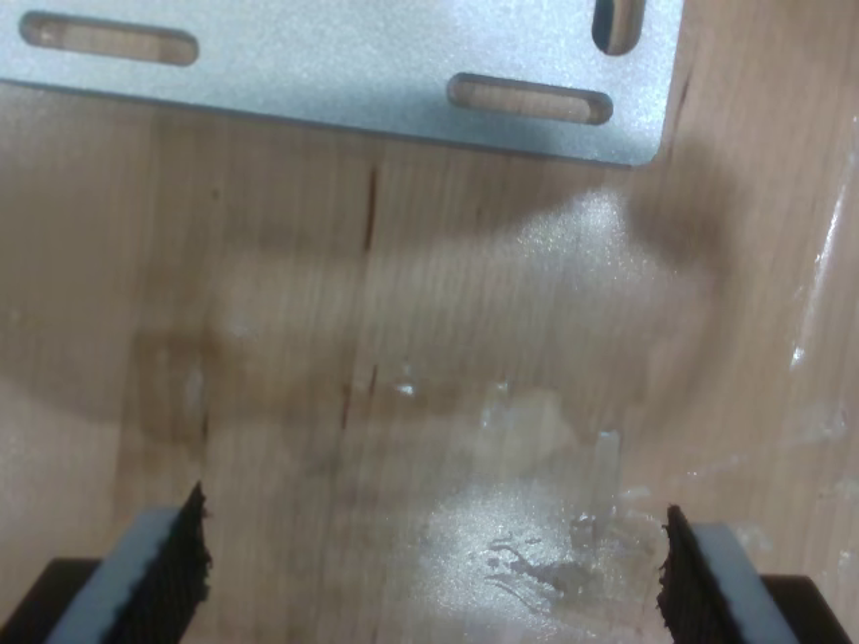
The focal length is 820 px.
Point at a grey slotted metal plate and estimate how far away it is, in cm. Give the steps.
Position in the image: (344, 63)
Opposite edges: (19, 82), (670, 82)
Apparent size = 670 − 19 = 651 px
Real size ≈ 11.8 cm
Depth = focal length × real size ÷ apparent size = 820 × 11.8 ÷ 651 = 14.9 cm
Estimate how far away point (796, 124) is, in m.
0.161
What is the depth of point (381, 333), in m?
0.162
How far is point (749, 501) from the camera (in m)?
0.175
